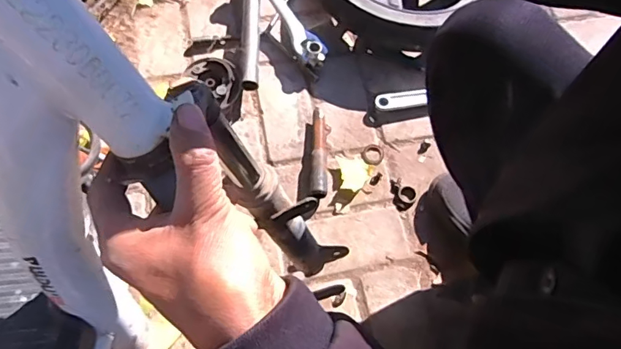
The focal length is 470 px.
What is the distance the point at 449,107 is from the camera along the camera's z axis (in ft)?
1.51

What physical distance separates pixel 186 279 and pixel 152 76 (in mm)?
697

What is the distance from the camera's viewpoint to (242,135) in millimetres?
804

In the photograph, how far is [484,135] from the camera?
1.512ft

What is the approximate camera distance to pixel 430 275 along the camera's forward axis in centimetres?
73.7

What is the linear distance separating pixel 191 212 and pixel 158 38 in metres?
0.73

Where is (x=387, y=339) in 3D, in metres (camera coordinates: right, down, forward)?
(0.110, 0.235, 0.675)

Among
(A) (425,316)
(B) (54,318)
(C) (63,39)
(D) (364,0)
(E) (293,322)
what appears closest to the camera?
(C) (63,39)

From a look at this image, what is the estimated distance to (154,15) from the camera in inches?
35.12

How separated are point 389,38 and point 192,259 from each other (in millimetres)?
696

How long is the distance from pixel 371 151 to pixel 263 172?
0.42 metres

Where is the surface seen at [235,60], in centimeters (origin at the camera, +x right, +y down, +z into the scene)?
(-12.8, -19.6, 81.2)

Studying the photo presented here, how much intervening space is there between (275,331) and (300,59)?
687 mm

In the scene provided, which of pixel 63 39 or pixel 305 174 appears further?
pixel 305 174

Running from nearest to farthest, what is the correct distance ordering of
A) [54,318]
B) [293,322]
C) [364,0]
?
[293,322] < [54,318] < [364,0]

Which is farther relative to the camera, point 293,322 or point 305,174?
point 305,174

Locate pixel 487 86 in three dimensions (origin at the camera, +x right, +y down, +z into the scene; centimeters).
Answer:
(16.2, -8.1, 43.4)

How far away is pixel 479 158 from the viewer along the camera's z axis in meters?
0.47

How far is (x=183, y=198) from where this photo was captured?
0.24m

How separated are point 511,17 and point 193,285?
36.6cm

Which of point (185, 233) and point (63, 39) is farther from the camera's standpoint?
point (185, 233)

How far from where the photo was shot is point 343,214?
763 mm

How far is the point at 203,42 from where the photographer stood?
0.87 metres
